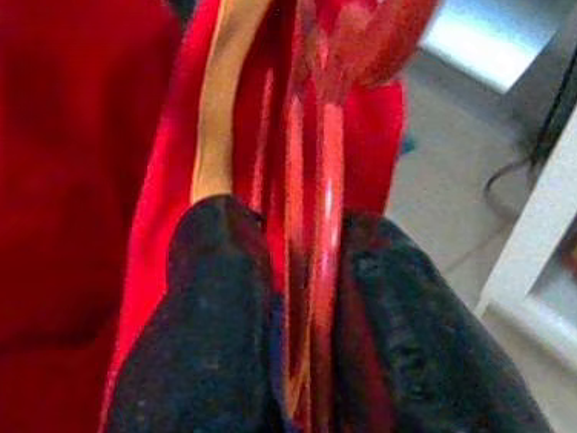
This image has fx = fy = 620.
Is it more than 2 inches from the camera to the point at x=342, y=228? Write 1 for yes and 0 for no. 1
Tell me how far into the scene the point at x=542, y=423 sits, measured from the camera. 2.5 inches
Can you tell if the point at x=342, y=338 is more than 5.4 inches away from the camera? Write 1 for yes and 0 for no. 0
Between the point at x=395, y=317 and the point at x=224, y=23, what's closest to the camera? The point at x=395, y=317
